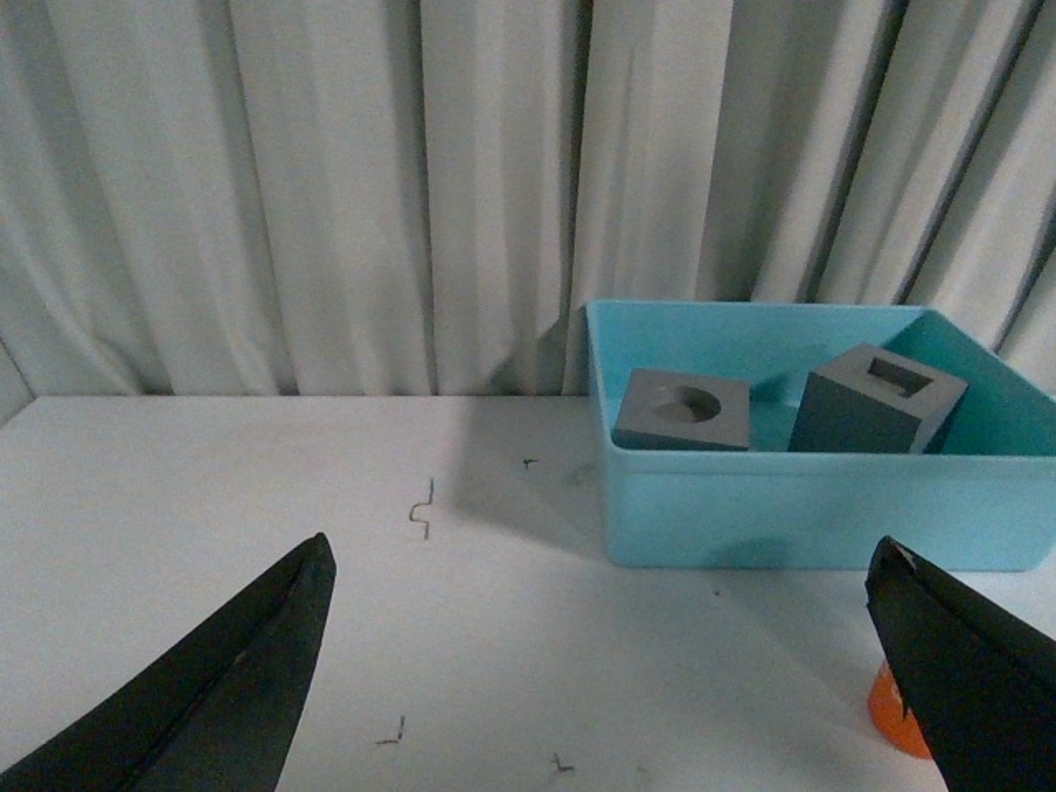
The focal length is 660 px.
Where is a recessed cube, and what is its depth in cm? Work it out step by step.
Location: (672, 411)
Opposite edges: (621, 407), (747, 415)
Span in the image = sqrt((747 - 621)^2 + (415 - 407)^2) = 126 px
Physical span ≈ 8.8 cm
Depth = focal length * physical span / span in the image = 660 * 8.8 / 126 = 46.1 cm
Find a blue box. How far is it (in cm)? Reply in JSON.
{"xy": [782, 507], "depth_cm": 41.8}
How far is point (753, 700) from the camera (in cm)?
37.0
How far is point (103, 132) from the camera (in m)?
0.484
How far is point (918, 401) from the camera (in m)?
0.481
